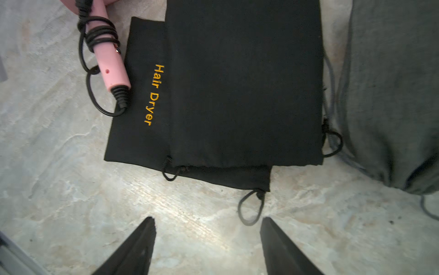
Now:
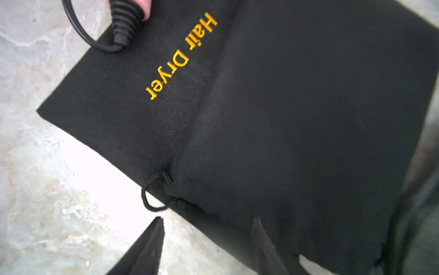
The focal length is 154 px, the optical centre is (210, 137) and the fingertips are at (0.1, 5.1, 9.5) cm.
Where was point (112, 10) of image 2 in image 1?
[113, 95]
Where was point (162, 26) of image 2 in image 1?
[139, 85]
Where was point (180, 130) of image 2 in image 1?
[168, 134]
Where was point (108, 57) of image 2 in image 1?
[121, 116]
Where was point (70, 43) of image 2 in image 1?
[104, 121]
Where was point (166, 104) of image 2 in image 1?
[157, 123]
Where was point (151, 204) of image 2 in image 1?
[169, 177]
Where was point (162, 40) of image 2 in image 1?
[142, 92]
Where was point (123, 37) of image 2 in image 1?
[123, 103]
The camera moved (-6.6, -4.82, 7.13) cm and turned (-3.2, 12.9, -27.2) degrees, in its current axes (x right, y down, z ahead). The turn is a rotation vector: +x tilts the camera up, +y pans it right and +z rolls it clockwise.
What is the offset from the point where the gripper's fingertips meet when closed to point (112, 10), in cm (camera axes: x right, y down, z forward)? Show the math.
In image 1: (113, 95)
Lens distortion: small
Corrected for the turn = (113, 95) rotated by (3.2, -12.9, 27.2) degrees = (95, 20)
Disparity in x = 95 - 112 = -17 px
Pixels from centre = 95 - 210 = -115 px
Depth = (focal length * move right - pixels from centre * move ahead) / disparity = (154 * (-6.6) - (-115) * 7.13) / (-17) = (-1016.4 - (-819.95)) / (-17) = -196.45 / (-17) = 11.6 cm
Right of the camera ≈ -7.4 cm
Down from the camera ≈ -8.9 cm
Offset = (right, down, depth) - fingertips = (-7.4, -8.9, 11.6) - (0.1, 5.1, 9.5) = (-7.5, -14.0, 2.1) cm
Between the fingers? no
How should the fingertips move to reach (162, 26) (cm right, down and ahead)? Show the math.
In image 1: (139, 85)
Lens distortion: small, but non-square pixels can throw off triangulation
Estimated depth ≈ 12.9 cm
Right of the camera ≈ -4.0 cm
Down from the camera ≈ -8.7 cm
Offset = (right, down, depth) - fingertips = (-4.0, -8.7, 12.9) - (0.1, 5.1, 9.5) = (-4.1, -13.8, 3.4) cm
Between the fingers? no
